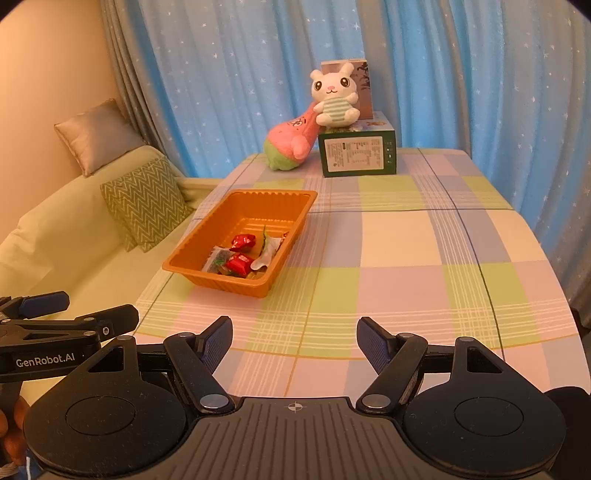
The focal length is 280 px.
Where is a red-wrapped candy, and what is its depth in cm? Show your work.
Position in the image: (243, 242)
Edges: (232, 242), (255, 243)
Span in pixels = √((255 - 232)² + (243 - 242)²) = 23 px
Real span ≈ 4.5 cm
Distance from the camera = focal length × real span / span in pixels = 280 × 4.5 / 23 = 54.8 cm
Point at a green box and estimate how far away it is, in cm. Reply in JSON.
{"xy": [364, 147], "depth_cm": 66.4}
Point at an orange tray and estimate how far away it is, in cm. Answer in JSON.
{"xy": [245, 211], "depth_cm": 63.1}
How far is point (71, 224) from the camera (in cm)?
100.9
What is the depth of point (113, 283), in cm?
108.7
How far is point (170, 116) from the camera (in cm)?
134.2
